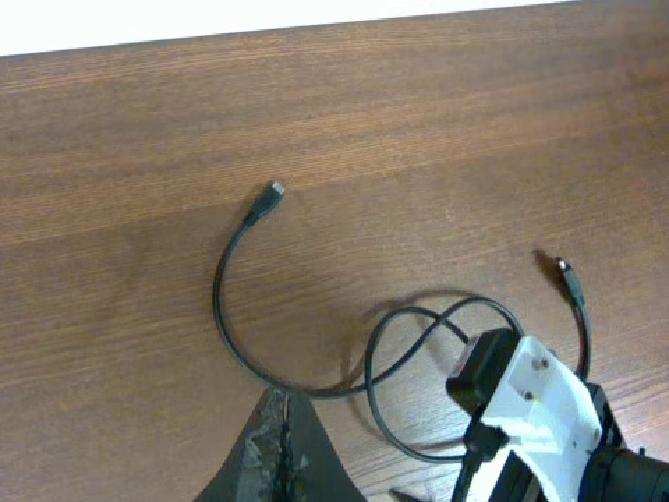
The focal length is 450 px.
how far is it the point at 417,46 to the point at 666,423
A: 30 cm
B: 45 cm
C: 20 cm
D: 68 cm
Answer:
B: 45 cm
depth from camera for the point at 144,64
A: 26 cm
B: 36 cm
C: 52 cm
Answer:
B: 36 cm
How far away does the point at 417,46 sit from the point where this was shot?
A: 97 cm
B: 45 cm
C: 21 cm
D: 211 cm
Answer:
B: 45 cm
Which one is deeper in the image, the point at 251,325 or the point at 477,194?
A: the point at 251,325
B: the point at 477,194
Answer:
B: the point at 477,194
